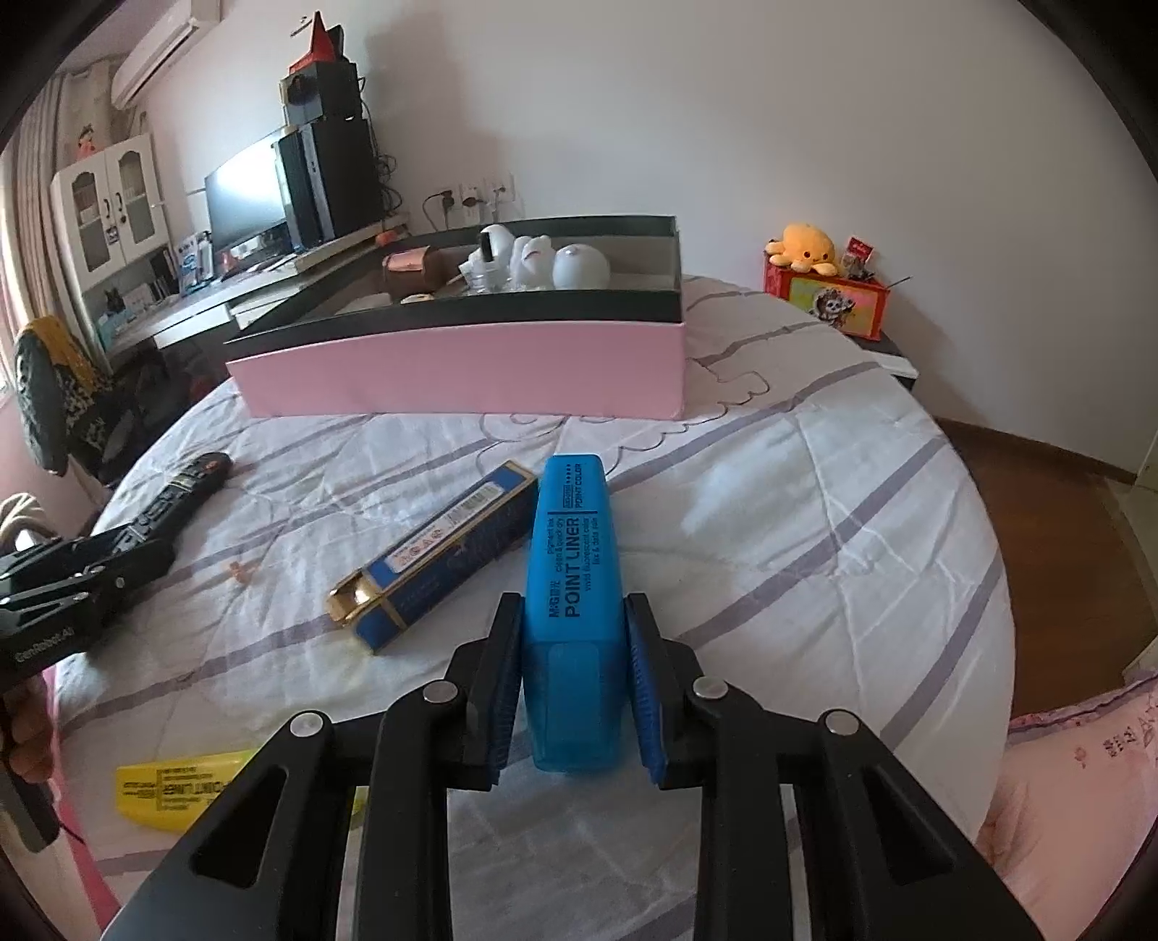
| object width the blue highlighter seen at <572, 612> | 23 millimetres |
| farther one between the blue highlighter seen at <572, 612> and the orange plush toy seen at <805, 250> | the orange plush toy |
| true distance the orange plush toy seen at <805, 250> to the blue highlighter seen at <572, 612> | 1133 millimetres |
